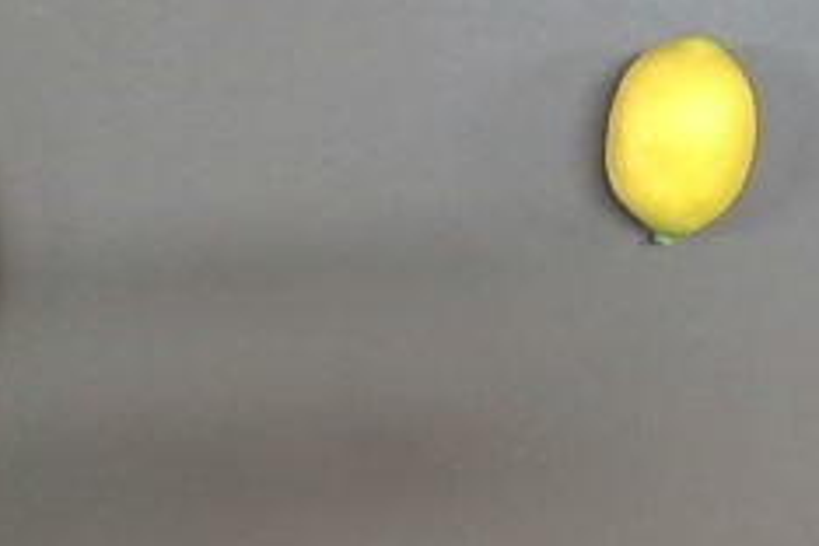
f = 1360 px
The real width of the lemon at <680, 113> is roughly 62 millimeters.
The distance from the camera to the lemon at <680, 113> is 567 millimeters.
